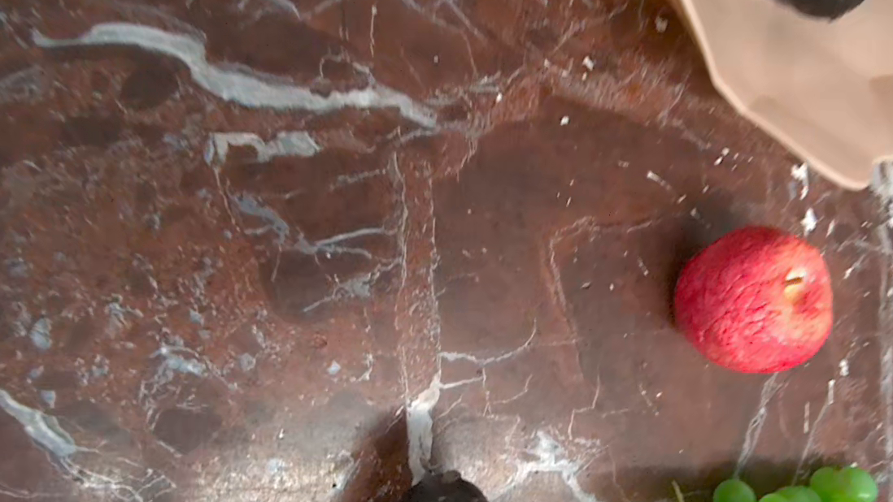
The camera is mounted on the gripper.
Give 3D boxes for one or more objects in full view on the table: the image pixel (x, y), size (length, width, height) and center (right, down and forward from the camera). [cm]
red apple: [757, 300]; [5.3, 4.8, 5.2]; [12.3, 1.8, 22.8] cm

